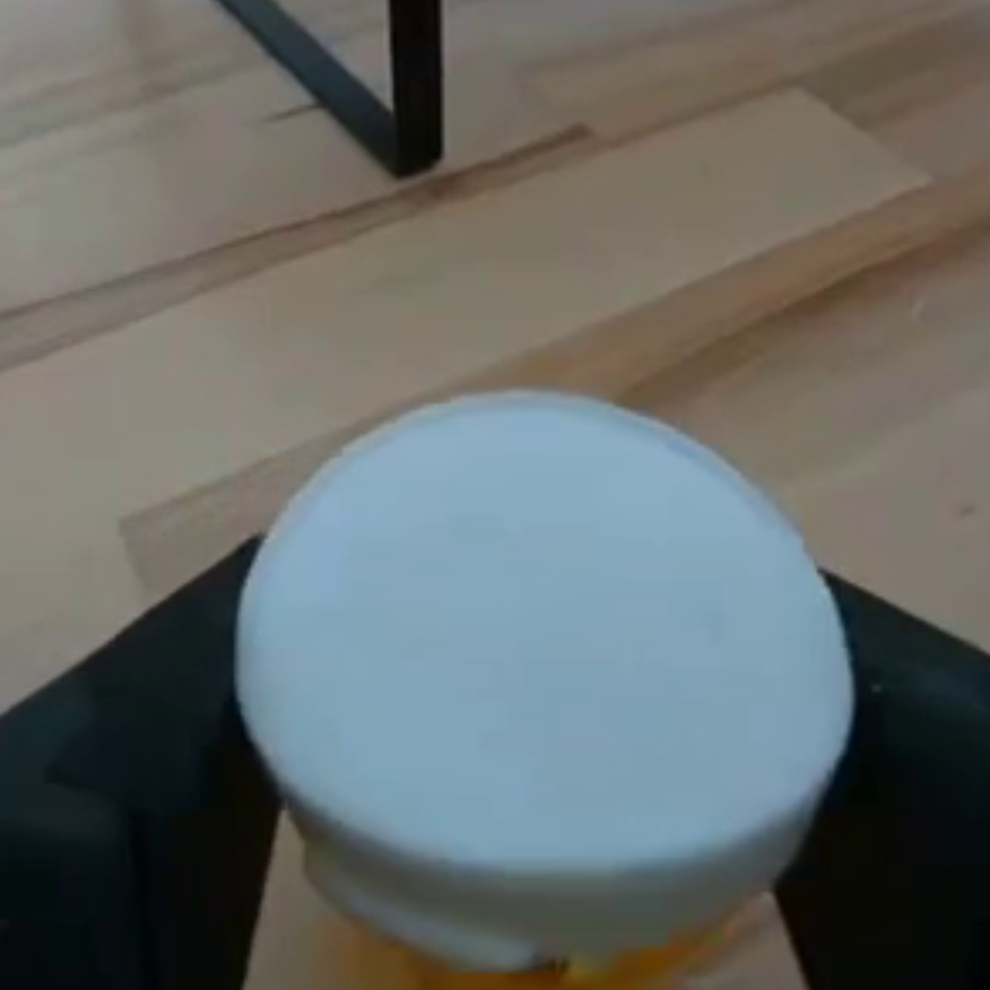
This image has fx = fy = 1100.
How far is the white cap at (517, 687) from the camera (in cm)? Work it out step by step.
True span ≈ 4.2 cm
Opposite edges: (280, 784), (813, 566)
Span in the image = sqrt((813 - 280)^2 + (784 - 566)^2) = 576 px
Depth = focal length * true span / span in the image = 1100 * 4.2 / 576 = 8.0 cm
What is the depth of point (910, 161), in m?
0.23
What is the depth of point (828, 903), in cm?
7.9
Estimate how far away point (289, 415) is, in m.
0.19
